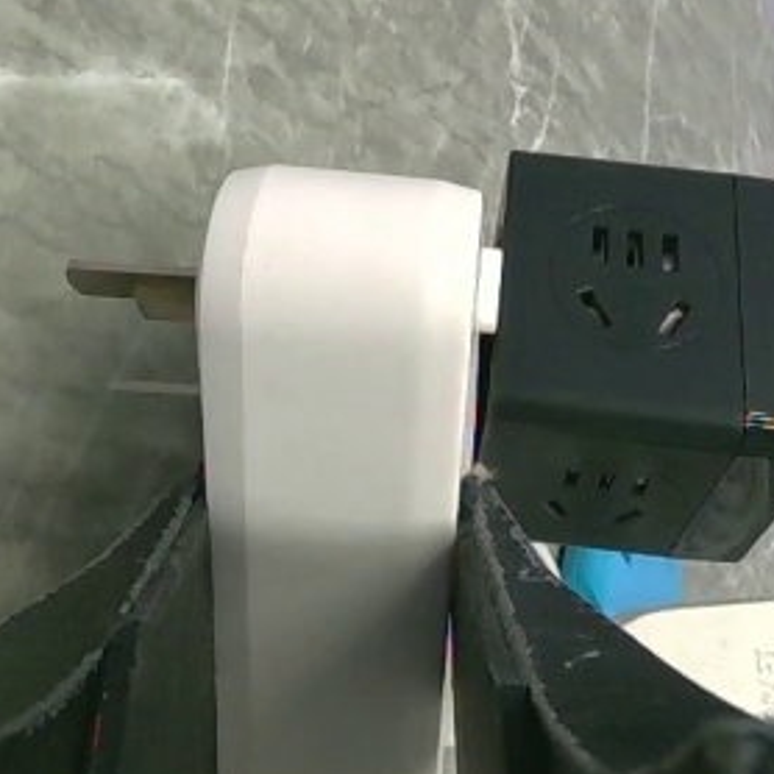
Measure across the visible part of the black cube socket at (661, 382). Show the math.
Actual size ≈ 7.3 cm
Opposite edges: (644, 553), (684, 171)
Size in the image = sqrt((684 - 644)^2 + (553 - 171)^2) = 384 px
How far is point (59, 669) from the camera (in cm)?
8.2
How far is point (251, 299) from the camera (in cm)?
11.7
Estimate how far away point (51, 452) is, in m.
0.172
